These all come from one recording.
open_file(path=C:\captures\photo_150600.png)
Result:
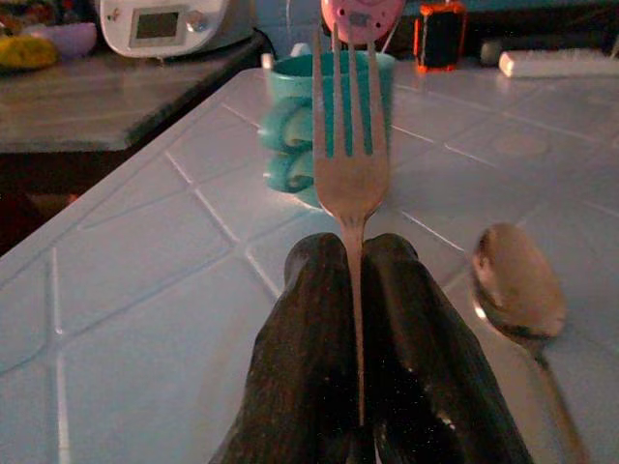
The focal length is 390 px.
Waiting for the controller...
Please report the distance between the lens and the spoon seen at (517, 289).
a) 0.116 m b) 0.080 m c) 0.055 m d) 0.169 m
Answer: d
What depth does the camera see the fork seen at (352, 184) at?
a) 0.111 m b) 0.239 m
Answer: a
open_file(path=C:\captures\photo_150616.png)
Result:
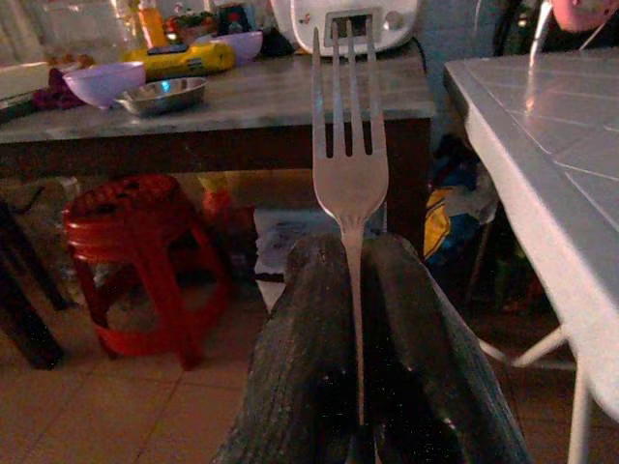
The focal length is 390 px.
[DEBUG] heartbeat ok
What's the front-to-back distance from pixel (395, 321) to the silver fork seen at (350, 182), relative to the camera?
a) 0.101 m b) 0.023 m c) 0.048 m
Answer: c
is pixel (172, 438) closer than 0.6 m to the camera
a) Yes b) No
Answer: b
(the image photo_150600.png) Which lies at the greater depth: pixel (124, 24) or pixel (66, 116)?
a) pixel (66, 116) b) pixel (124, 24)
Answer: b
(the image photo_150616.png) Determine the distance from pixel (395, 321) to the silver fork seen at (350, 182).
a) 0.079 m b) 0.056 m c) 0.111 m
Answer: b
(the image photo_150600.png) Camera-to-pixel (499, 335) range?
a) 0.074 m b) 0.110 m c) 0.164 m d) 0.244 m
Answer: c
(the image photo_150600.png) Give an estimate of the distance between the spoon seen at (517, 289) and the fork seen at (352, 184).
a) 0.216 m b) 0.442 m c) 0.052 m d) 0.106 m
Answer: d
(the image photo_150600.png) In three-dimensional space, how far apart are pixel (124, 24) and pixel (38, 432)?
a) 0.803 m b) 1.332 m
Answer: a
